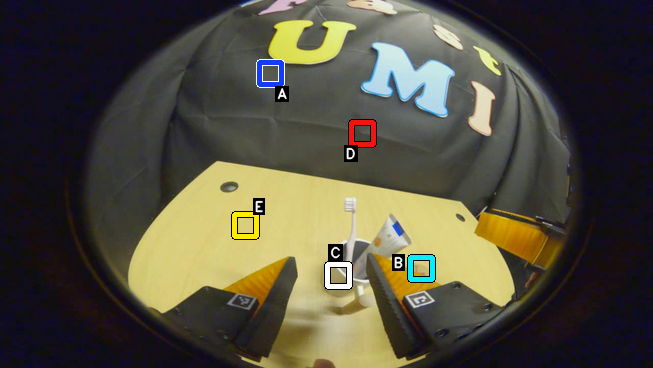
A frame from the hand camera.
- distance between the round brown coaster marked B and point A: 86 cm
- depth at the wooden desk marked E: 36 cm
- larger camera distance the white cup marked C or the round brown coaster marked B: the round brown coaster
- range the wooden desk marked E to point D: 53 cm
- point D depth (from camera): 59 cm
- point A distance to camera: 44 cm
